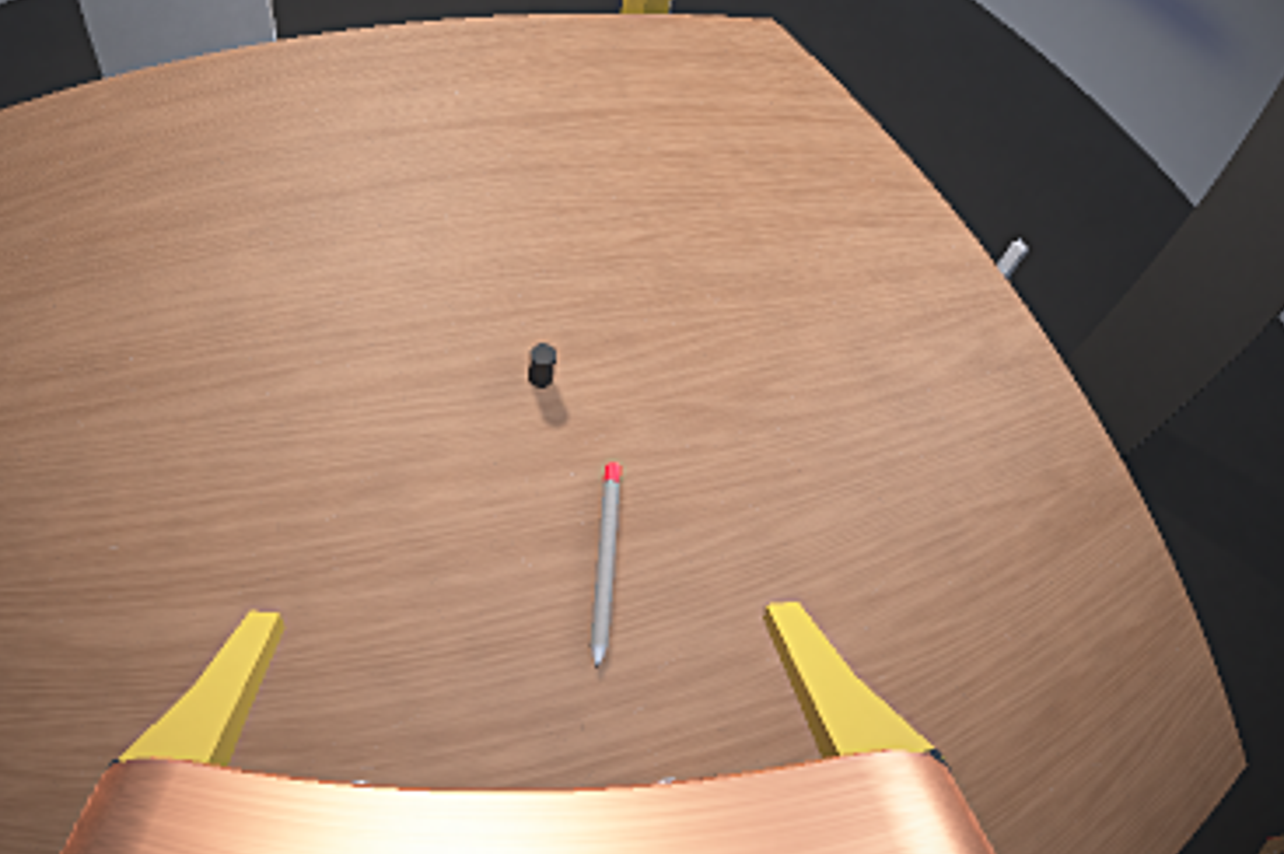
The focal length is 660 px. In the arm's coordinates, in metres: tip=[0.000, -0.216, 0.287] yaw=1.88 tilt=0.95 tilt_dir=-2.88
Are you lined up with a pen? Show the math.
Pen: pixel (607, 565)
Spot straight below the gripper: (503, 733)
Error right in the picture ≈ 0.065 m
Error up in the picture ≈ 0.103 m
Picture right, in the arm's axes = (cos(yaw), sin(yaw)) = (cos(1.88), sin(1.88)) = (-0.304, 0.953)
Picture up, in the arm's axes = (-sin(yaw), cos(yaw)) = (-0.953, -0.304)
Move = error right × picture right + error up × picture up = 0.065 × (-0.304, 0.953) + 0.103 × (-0.953, -0.304) = (-0.118, 0.031) m
Target = tip + move = (0.000, -0.216) + (-0.118, 0.031) = (-0.118, -0.185) m
Distance to move = √((-0.118)² + 0.031²) = 0.122 m
Lined up (within 0.02 m)? 0.122 ≥ 0.02, so no
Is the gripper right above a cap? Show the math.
Cap: pixel (540, 365)
Spot straight below the gripper: (503, 733)
Error right in the picture ≈ 0.025 m
Error up in the picture ≈ 0.243 m
Picture right, in the arm's axes = (cos(yaw), sin(yaw)) = (cos(1.88), sin(1.88)) = (-0.304, 0.953)
Picture up, in the arm's axes = (-sin(yaw), cos(yaw)) = (-0.953, -0.304)
Move = error right × picture right + error up × picture up = 0.025 × (-0.304, 0.953) + 0.243 × (-0.953, -0.304) = (-0.239, -0.050) m
Target = tip + move = (0.000, -0.216) + (-0.239, -0.050) = (-0.239, -0.266) m
Distance to move = √((-0.239)² + (-0.050)²) = 0.244 m
Lined up (within 0.02 m)? 0.244 ≥ 0.02, so no
